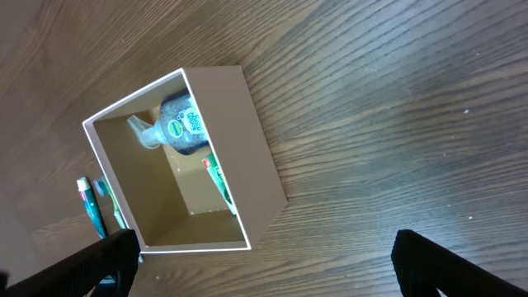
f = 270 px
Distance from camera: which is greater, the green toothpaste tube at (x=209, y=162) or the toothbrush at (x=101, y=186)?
the toothbrush

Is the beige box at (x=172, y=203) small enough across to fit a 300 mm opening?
yes

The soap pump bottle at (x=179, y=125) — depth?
approx. 339 mm

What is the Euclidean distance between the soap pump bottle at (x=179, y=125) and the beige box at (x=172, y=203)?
approx. 145 mm

